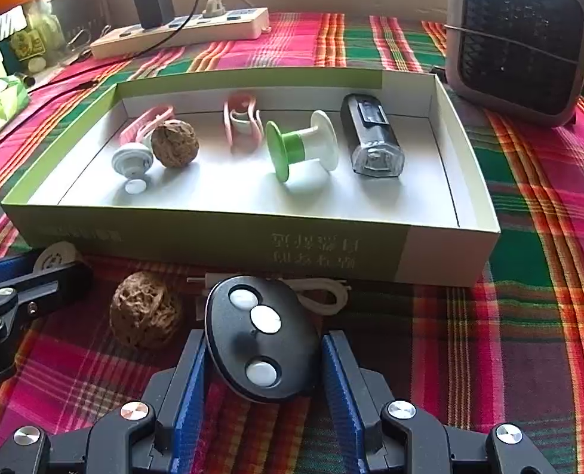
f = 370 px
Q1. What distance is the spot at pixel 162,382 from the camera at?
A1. 8.8 centimetres

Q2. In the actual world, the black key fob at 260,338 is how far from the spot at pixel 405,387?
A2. 5.8 centimetres

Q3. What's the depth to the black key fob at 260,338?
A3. 11.4 centimetres

